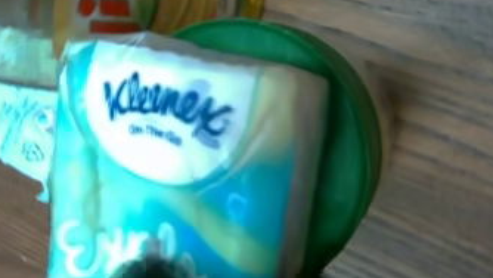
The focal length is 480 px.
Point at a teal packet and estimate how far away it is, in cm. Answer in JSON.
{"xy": [189, 127], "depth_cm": 8.4}
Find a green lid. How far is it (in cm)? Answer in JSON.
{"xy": [251, 39], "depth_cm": 10.7}
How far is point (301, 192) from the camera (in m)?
0.087
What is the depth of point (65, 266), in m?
0.091
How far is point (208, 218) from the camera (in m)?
0.082
